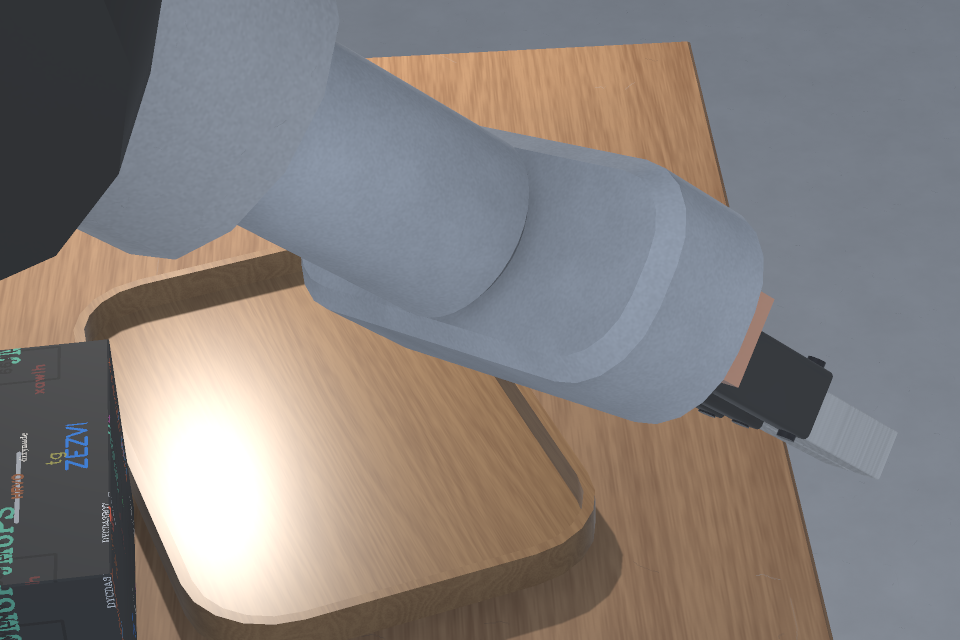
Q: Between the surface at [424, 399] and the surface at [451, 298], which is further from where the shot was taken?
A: The surface at [424, 399]
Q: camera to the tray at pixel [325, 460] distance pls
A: 116.9 cm
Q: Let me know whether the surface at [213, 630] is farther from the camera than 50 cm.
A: Yep
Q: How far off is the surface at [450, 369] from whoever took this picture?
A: 122.5 cm
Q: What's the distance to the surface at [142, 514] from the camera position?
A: 114.1 cm
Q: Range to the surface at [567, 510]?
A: 113.3 cm
